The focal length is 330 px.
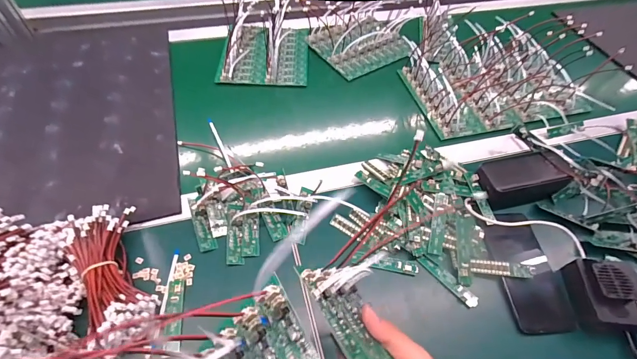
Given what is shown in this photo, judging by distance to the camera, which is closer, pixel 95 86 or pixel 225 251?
pixel 225 251

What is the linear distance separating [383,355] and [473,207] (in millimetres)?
297

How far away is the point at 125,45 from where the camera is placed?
0.661m

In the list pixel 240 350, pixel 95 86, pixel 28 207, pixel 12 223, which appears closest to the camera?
pixel 240 350

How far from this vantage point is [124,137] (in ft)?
1.748

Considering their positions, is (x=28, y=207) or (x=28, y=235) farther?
(x=28, y=207)

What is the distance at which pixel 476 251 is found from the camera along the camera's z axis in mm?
430

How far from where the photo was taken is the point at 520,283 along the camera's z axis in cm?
41.1

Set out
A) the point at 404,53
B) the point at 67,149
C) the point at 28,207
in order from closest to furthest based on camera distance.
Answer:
the point at 28,207
the point at 67,149
the point at 404,53

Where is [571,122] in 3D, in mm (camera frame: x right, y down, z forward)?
(451, -102, 588)

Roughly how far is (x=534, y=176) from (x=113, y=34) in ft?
2.657

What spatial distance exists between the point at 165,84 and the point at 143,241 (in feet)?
1.023

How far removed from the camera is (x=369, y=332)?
0.247 meters

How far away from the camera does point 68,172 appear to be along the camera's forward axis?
485 millimetres

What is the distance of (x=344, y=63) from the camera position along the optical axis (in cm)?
66.3

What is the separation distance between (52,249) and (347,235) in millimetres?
350

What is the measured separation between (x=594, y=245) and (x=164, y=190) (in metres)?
0.585

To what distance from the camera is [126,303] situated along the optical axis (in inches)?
13.60

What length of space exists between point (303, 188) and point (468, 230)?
232mm

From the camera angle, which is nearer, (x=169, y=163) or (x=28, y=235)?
(x=28, y=235)

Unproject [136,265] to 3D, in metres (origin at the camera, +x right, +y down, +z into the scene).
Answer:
(-0.225, 0.107, 0.414)

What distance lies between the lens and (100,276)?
369mm

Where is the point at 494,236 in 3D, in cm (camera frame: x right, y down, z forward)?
(23.6, 7.6, 44.3)
